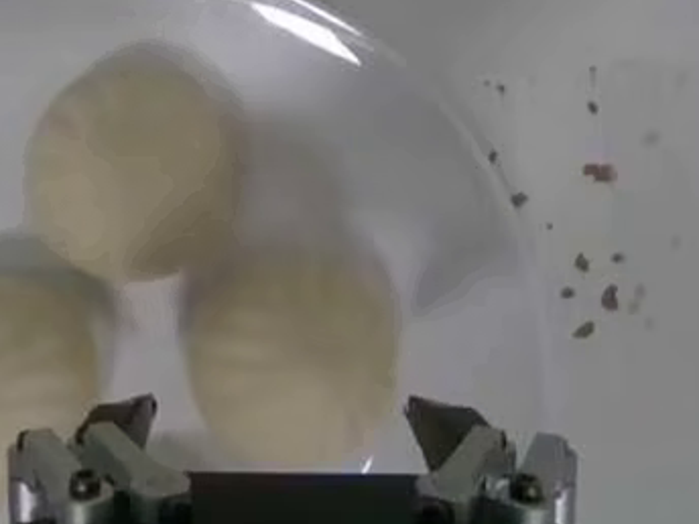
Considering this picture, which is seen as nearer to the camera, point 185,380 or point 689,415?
point 185,380

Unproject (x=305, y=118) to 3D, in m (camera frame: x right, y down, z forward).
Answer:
(-0.018, -0.057, 0.266)

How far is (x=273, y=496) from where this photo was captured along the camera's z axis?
0.508ft

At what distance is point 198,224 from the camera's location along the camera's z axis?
0.248 meters

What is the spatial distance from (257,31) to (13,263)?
0.129 m

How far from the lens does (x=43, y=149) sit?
234 mm

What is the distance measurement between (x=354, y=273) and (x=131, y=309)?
8.9 centimetres

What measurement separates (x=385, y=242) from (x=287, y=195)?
0.145 feet

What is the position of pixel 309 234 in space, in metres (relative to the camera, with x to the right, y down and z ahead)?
(-0.017, -0.011, 0.267)

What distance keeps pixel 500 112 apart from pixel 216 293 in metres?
0.145

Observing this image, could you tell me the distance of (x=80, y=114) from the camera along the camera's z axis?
0.235m

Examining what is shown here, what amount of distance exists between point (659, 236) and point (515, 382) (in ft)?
0.311

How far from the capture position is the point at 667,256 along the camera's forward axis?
12.32 inches

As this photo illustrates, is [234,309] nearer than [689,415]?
Yes

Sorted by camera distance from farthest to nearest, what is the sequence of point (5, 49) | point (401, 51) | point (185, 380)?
point (401, 51) → point (185, 380) → point (5, 49)

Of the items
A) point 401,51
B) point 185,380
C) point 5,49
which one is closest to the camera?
point 5,49

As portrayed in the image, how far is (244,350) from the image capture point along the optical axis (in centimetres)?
26.0

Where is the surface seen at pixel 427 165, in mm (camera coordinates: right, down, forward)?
(30, -39, 277)

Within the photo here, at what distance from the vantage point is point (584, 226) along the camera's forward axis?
0.996 ft

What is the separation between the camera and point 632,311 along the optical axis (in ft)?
1.009

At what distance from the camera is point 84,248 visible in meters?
0.236

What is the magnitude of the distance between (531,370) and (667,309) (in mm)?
73

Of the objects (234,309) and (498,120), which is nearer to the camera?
(234,309)
